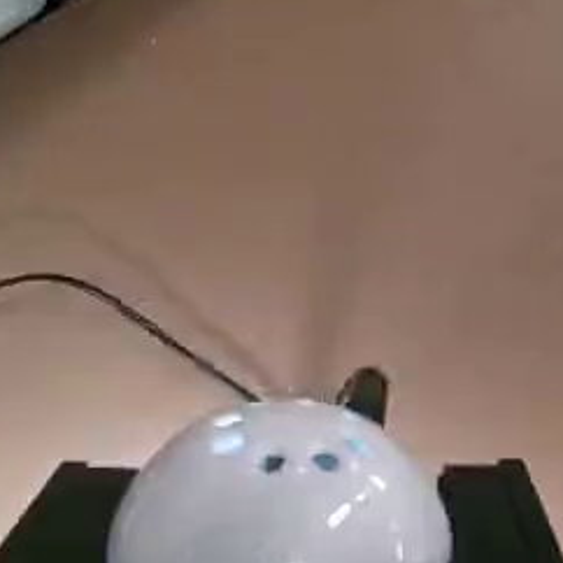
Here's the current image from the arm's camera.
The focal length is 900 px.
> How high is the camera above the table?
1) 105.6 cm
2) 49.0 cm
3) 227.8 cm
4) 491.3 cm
2
